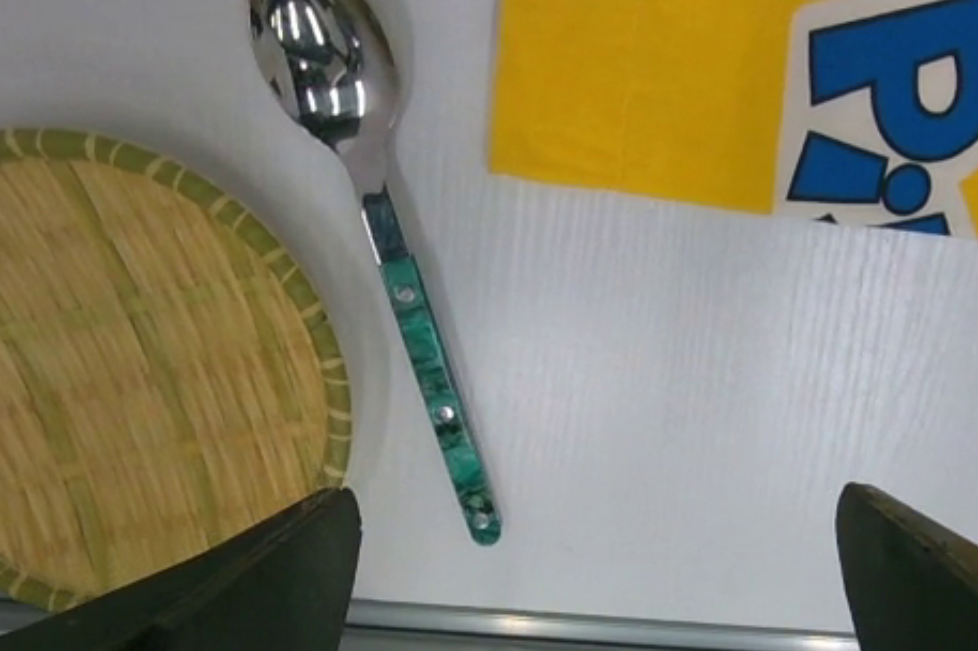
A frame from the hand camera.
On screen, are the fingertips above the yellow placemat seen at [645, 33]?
no
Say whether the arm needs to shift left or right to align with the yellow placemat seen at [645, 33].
right
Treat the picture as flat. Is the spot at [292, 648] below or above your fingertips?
below
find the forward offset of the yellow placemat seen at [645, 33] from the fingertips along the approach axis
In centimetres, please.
18 centimetres
